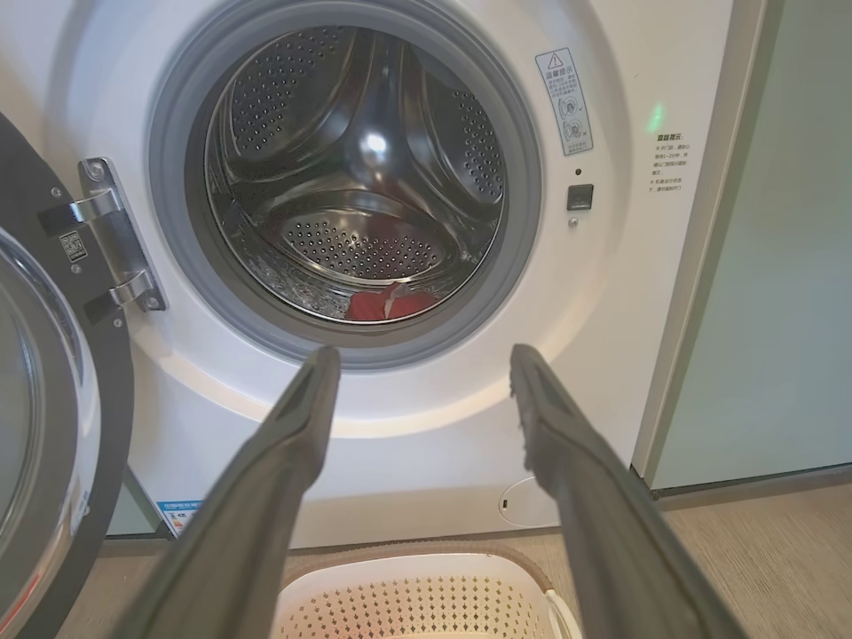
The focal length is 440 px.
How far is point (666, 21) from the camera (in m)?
0.30
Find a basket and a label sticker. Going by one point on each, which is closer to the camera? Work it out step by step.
Basket: at (414, 593), depth ≈ 46.9 cm
Label sticker: at (556, 63), depth ≈ 32.6 cm
Compare the depths: 32.6 < 46.9
Closer to the camera: label sticker
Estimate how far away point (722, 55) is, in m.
0.31
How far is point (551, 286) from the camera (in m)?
0.42
